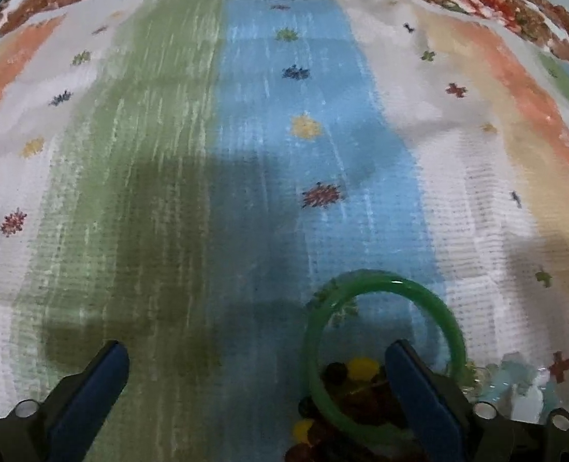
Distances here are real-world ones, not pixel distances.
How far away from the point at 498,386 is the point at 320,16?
1.110 ft

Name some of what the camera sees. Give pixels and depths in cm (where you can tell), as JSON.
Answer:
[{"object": "cloth", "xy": [148, 174], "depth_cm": 16.5}, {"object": "green bangle", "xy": [387, 287]}]

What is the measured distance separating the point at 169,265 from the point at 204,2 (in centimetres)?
30.9

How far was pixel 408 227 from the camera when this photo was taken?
0.160 meters

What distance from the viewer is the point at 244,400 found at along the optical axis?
0.117m

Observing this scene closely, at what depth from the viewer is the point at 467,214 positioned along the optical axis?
166 mm

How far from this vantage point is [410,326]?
5.36 inches

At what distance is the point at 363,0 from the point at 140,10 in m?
0.263

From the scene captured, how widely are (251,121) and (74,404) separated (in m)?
0.175

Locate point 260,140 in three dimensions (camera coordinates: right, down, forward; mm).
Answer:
(-13, -53, 182)

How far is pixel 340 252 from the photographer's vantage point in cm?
15.0

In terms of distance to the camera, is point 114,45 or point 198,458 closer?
point 198,458

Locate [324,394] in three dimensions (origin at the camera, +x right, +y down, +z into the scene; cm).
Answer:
(1.7, 6.3, 11.1)

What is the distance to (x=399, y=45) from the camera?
10.21 inches

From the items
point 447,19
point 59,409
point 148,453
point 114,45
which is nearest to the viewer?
point 59,409

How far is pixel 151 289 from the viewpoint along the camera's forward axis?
0.445 feet

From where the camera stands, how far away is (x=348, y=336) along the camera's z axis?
0.133 meters

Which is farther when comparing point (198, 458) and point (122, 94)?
point (122, 94)
